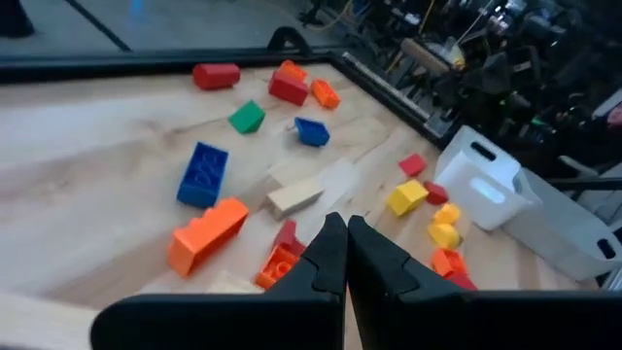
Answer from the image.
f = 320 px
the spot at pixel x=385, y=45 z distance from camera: 4377 mm.
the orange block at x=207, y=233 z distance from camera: 227 mm.
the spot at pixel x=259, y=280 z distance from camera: 236 mm.
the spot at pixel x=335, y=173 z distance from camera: 430 mm.
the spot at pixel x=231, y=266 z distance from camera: 252 mm.
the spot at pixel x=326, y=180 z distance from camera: 406 mm.
